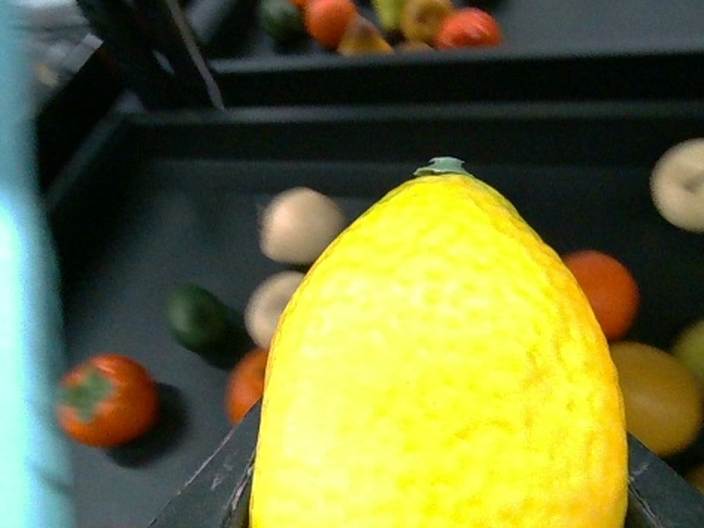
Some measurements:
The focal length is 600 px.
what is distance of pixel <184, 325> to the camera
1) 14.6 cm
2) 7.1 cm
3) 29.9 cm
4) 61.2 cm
4
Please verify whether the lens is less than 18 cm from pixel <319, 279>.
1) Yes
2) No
1
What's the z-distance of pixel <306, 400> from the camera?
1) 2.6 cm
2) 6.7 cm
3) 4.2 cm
2
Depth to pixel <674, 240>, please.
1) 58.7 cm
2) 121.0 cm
1
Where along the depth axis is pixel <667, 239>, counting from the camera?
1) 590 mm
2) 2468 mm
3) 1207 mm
1
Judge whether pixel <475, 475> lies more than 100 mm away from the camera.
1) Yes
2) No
2
